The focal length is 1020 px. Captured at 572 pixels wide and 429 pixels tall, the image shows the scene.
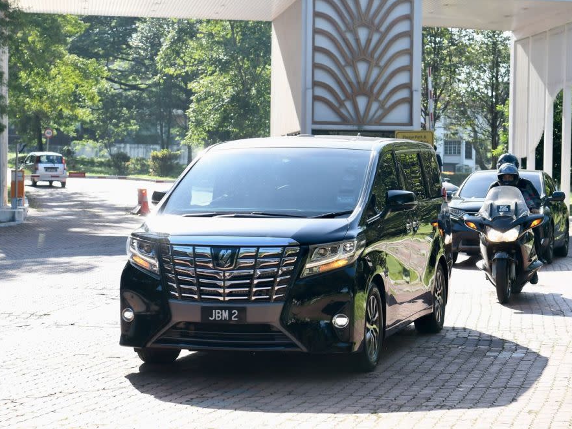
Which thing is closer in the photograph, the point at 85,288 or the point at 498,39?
the point at 85,288

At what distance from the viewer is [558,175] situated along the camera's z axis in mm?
38034

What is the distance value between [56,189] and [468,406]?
4516cm

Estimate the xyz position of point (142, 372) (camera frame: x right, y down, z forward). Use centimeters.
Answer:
(-109, 120, 778)

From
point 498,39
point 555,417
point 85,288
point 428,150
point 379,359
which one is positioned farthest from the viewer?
point 498,39

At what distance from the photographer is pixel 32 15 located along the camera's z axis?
1329 inches

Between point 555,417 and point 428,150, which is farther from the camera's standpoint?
point 428,150

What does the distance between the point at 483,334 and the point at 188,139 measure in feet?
206

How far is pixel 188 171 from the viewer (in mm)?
8636

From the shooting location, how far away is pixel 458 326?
10393 millimetres

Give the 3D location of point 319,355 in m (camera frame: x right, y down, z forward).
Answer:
(0.28, 1.18, 8.60)

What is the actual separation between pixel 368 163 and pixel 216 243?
1.79 m

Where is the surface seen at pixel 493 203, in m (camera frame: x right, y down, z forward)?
(2.57, -0.14, 12.64)

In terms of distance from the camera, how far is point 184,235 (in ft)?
24.2

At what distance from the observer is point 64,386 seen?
724cm

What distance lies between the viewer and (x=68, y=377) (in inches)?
298

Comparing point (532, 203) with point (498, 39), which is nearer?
point (532, 203)

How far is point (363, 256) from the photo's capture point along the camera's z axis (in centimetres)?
746

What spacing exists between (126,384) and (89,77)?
36.8 m

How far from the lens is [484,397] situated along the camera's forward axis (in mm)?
6890

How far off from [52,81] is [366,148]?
35.2 meters

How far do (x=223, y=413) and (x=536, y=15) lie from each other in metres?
28.4

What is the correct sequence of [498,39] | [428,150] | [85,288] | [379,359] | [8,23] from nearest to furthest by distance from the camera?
[379,359]
[428,150]
[85,288]
[8,23]
[498,39]
